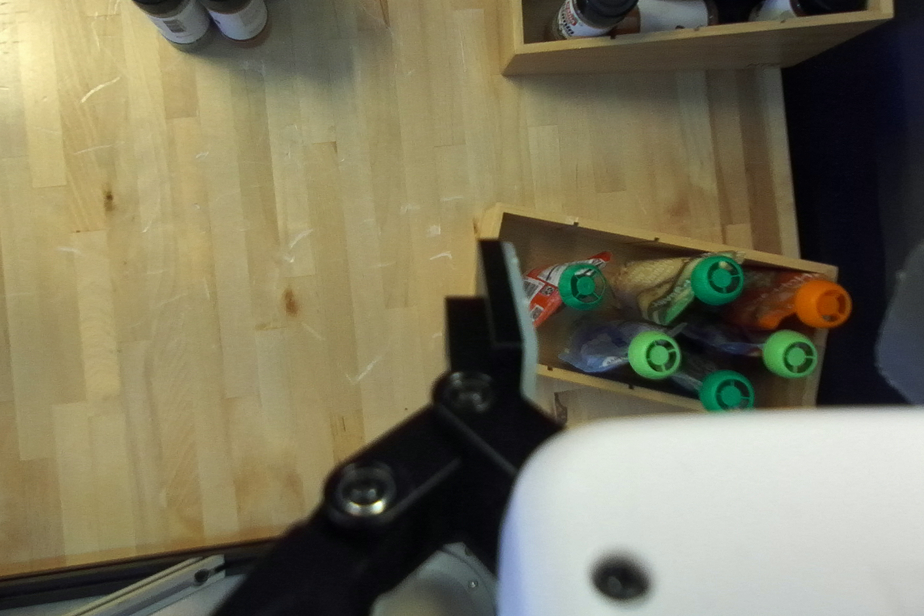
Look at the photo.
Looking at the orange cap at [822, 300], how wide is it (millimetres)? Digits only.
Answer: 36
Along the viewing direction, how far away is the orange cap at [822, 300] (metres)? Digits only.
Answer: 0.45
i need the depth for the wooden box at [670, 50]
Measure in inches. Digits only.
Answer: 22
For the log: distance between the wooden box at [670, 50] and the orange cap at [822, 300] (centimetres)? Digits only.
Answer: 23
